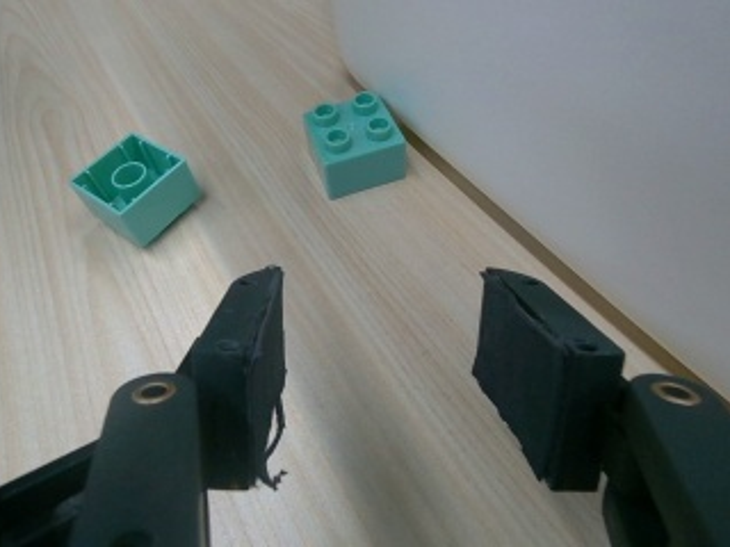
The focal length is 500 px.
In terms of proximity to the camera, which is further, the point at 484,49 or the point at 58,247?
the point at 58,247

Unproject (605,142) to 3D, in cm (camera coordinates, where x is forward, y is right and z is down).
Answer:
(11.8, 5.6, -3.1)

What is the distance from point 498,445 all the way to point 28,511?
0.368 feet

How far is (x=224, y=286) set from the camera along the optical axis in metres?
0.172

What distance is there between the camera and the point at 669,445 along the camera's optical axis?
58 mm

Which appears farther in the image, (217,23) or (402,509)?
(217,23)

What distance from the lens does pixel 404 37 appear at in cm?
16.3

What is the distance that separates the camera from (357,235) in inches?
7.14

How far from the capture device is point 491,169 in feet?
0.535

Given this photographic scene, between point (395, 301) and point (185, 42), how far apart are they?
0.200 m

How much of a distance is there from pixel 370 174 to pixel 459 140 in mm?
36

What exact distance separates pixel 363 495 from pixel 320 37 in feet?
0.732

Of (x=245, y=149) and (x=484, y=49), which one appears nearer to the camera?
(x=484, y=49)

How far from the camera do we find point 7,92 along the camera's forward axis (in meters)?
0.250

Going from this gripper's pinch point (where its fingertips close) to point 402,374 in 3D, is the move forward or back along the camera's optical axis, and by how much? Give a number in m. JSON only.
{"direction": "forward", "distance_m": 0.038}

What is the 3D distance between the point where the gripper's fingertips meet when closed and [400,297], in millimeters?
53

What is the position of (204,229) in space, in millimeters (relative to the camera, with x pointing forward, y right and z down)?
(188, -62, -17)

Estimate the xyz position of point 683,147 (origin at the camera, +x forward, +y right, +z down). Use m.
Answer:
(0.103, 0.064, -0.026)

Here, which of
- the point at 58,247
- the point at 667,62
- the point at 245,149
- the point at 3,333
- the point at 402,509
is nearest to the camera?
the point at 667,62

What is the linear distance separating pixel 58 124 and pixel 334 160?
0.496 feet

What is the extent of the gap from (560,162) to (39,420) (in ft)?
0.560

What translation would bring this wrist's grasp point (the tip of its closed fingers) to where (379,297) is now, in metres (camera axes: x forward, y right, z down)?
(0.053, 0.002, 0.002)

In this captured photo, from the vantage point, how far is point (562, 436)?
74mm

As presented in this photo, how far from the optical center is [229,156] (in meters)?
0.210

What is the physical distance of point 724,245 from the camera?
10.8 cm

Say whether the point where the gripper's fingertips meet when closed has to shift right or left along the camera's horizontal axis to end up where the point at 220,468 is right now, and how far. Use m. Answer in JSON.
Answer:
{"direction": "left", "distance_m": 0.024}

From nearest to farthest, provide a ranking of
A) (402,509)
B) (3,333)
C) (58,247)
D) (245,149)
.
(402,509) → (3,333) → (58,247) → (245,149)
